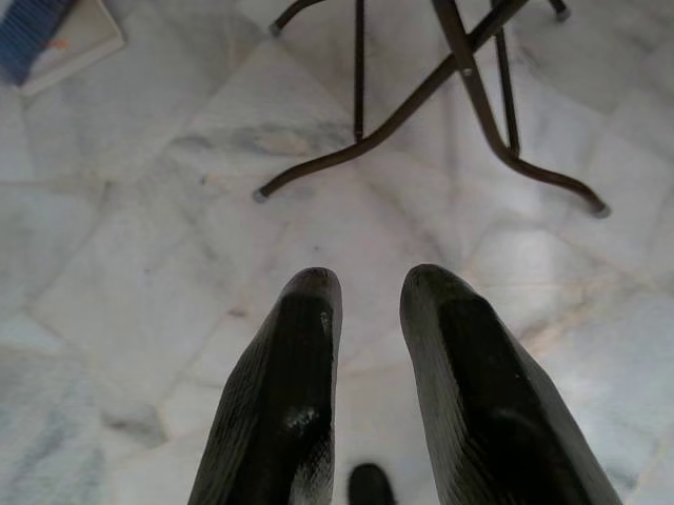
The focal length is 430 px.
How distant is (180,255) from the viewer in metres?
0.84

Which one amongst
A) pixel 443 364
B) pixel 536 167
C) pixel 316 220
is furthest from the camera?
pixel 316 220

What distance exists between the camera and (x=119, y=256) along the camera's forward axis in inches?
33.42

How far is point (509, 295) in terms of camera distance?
747mm

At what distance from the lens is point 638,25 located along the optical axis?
3.007 feet

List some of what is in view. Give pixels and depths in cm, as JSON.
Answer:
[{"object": "marble floor tiles", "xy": [158, 209], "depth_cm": 87.0}]

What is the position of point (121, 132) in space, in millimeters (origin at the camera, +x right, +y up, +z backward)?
(-476, 265, -931)

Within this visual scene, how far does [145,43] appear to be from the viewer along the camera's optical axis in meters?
1.00

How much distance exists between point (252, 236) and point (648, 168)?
2.561 ft

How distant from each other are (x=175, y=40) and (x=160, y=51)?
4.3 cm

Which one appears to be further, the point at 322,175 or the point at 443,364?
the point at 322,175

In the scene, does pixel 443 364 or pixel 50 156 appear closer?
pixel 443 364

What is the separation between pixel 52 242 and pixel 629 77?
1236 mm

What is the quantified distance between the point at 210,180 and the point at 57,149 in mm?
363

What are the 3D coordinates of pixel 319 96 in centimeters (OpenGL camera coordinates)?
(-4.2, 33.7, -91.6)

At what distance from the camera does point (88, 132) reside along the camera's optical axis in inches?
36.94

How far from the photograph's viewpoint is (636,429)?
648mm

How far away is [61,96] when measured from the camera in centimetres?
97.6
